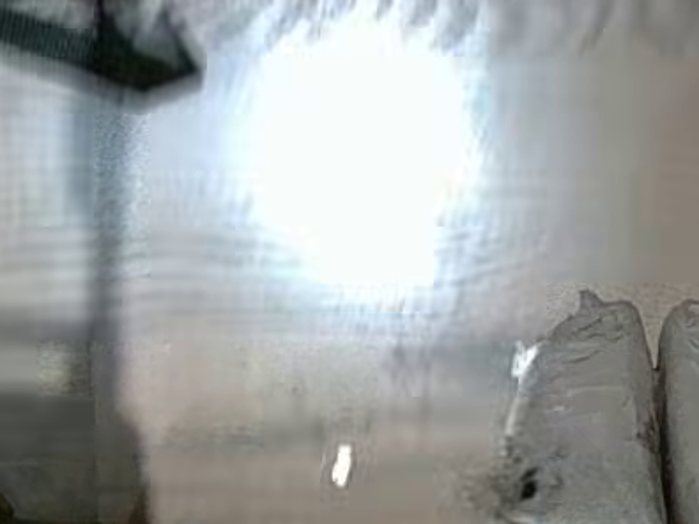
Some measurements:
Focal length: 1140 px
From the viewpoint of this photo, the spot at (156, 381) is 57 cm away.
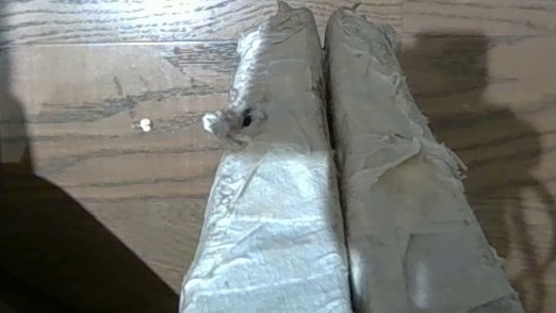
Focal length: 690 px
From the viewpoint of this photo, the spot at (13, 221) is 58 cm away.
